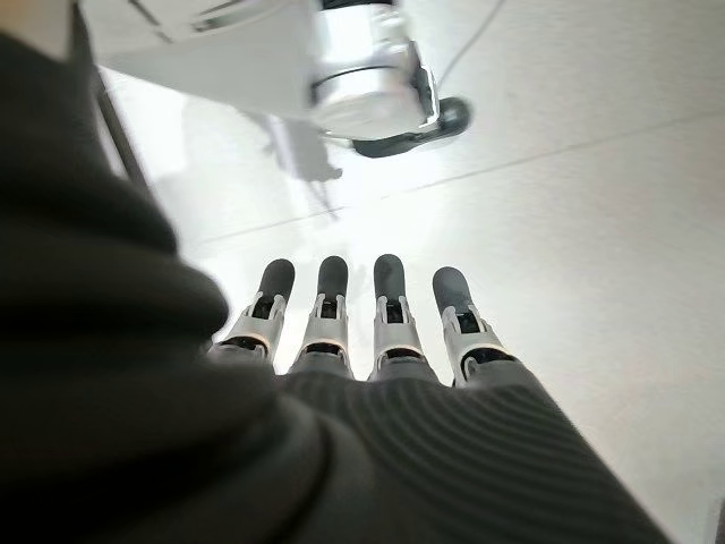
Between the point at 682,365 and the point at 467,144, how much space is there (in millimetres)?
569

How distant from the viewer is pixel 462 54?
53.8 centimetres

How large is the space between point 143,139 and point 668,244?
34.79 inches

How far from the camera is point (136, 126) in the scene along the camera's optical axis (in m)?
0.543

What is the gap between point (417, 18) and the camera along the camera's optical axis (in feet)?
1.737

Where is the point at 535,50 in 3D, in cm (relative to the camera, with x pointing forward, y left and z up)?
(52.8, -32.2, 35.1)

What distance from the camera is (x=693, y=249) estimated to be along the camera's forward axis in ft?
1.771

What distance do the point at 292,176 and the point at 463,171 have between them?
29.2 cm

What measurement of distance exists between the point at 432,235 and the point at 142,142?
0.510 m

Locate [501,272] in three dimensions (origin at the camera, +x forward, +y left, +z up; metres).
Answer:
(0.604, -0.304, 0.000)

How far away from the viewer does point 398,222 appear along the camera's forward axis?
0.592 metres

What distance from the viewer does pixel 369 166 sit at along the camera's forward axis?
0.572 m

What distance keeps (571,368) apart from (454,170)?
432mm

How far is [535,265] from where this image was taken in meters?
0.596

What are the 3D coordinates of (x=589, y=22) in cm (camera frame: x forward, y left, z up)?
(50.8, -39.9, 38.7)

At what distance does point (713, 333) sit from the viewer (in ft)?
1.877

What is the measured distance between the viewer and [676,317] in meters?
0.575

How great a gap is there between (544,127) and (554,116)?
0.022 meters
